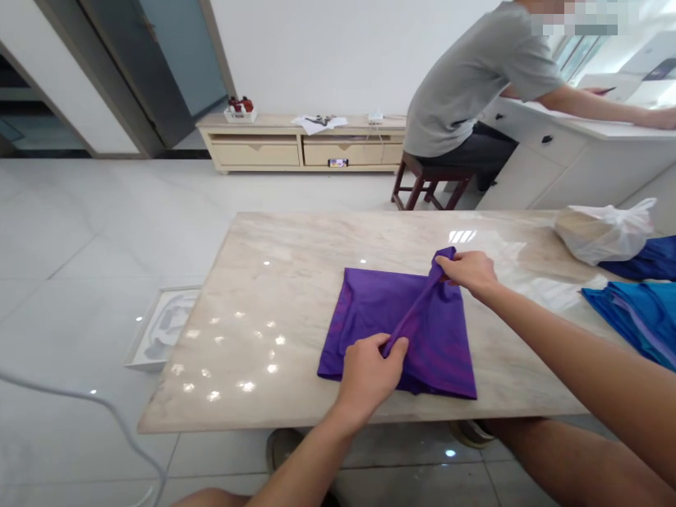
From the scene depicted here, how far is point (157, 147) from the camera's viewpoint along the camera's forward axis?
224.0cm

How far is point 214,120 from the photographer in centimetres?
161.4

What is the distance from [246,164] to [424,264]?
176.0 cm

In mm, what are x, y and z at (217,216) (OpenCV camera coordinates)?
(-888, -364, 1884)

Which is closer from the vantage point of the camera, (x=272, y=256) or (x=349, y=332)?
(x=349, y=332)

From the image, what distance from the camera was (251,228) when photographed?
751 mm

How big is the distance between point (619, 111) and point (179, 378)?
1399 millimetres

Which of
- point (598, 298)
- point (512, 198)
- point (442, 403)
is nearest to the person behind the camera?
point (442, 403)

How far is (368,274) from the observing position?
61.5 centimetres

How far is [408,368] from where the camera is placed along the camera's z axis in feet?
1.250

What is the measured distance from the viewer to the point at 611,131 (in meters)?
0.897

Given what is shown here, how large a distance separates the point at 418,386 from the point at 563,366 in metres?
0.203

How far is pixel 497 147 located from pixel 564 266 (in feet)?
2.664

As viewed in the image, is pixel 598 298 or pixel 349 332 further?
pixel 598 298

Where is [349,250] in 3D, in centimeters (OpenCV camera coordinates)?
(3.2, -1.3, 70.2)

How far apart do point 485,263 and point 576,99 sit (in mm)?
850

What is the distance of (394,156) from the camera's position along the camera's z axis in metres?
1.904

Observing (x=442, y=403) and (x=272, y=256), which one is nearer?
(x=442, y=403)

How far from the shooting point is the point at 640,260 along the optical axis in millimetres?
644

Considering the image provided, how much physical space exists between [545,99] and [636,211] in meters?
0.545

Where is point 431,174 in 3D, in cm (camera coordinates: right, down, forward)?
(44.7, -50.7, 123.1)

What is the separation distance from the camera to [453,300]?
55.0 cm

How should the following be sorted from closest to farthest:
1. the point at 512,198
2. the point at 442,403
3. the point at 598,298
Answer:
the point at 442,403 < the point at 598,298 < the point at 512,198
